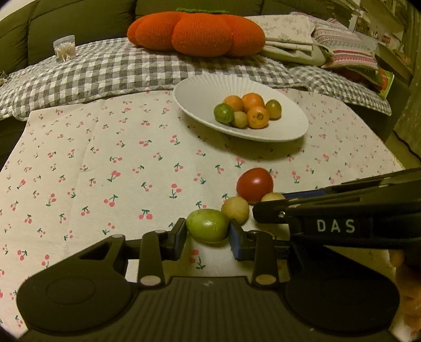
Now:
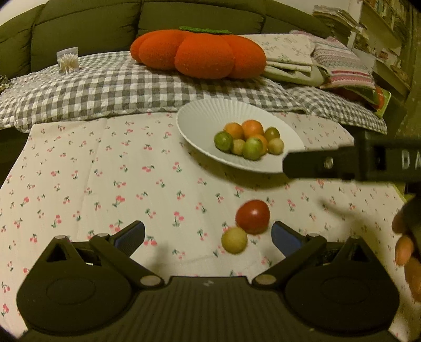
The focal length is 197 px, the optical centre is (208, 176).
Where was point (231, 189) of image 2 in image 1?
[232, 160]
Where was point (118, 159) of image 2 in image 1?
[115, 136]
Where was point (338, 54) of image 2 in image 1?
[339, 34]
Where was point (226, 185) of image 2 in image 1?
[226, 156]
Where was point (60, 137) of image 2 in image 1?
[57, 120]
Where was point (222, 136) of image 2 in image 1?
[222, 109]
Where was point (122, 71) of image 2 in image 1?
[119, 53]
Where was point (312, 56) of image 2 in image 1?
[312, 36]
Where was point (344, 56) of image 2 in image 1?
[345, 36]
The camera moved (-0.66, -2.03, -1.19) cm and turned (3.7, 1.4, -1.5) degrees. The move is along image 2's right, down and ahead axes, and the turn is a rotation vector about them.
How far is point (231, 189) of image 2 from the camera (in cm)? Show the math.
In image 1: (232, 160)
Lens distortion: small
With the camera's turn undone = (232, 160) rotated by (-3.7, -1.4, 1.5) degrees = (227, 173)
Shift in y = 173 - 189 = -16 px
Pixels from centre = 173 - 176 = -3 px
Depth = (focal length · move down - pixels from centre · move ahead) / shift = (197 · (-2.03) - (-3) · (-1.19)) / (-16) = (-399.91 - 3.57) / (-16) = -403.48 / (-16) = 25.2 cm
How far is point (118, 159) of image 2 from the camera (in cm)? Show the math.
In image 1: (115, 136)
Lens distortion: too large to triangulate
Estimated depth ≈ 27.5 cm
